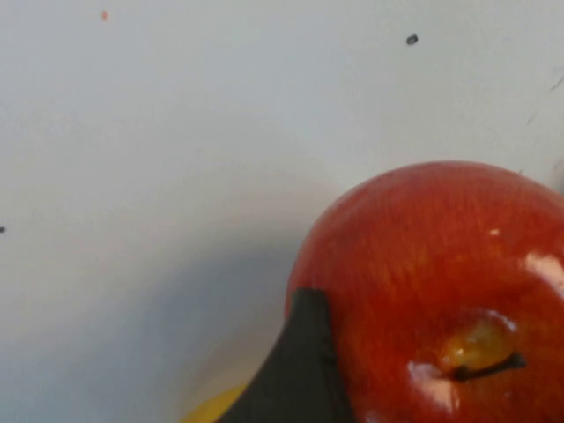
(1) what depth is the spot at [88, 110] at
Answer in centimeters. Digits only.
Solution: 21.4
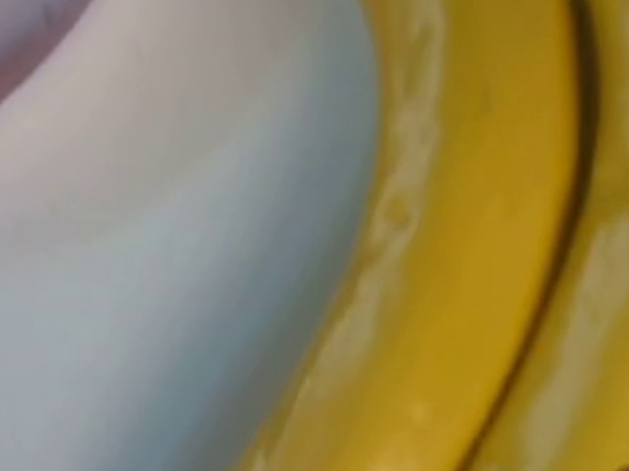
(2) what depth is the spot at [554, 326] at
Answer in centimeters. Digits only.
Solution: 19.4
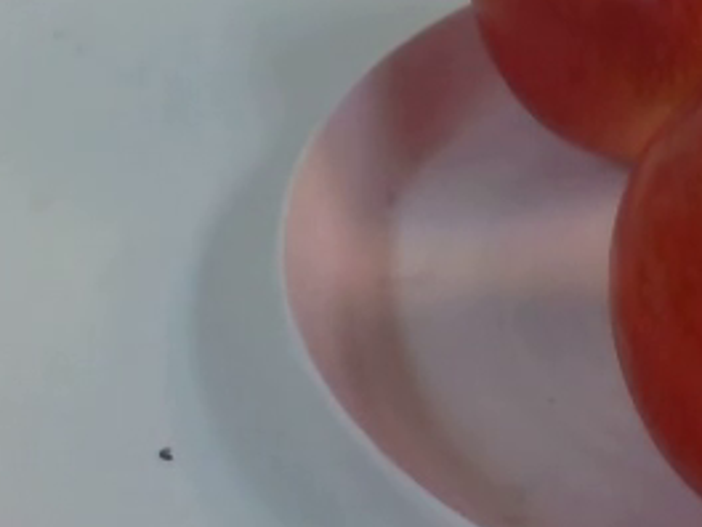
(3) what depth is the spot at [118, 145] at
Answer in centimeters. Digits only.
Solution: 35.9
